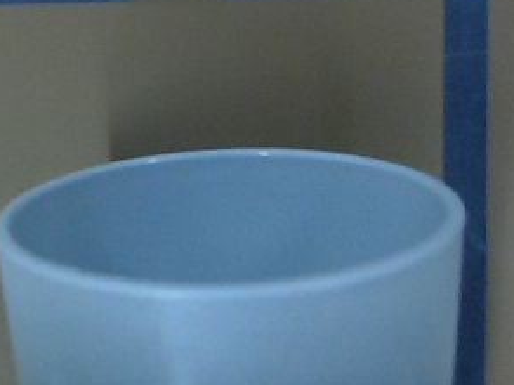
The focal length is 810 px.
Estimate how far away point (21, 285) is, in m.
0.13
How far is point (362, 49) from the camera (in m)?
0.18
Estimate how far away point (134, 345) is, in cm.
11.5
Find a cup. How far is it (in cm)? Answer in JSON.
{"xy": [233, 318], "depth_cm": 11.1}
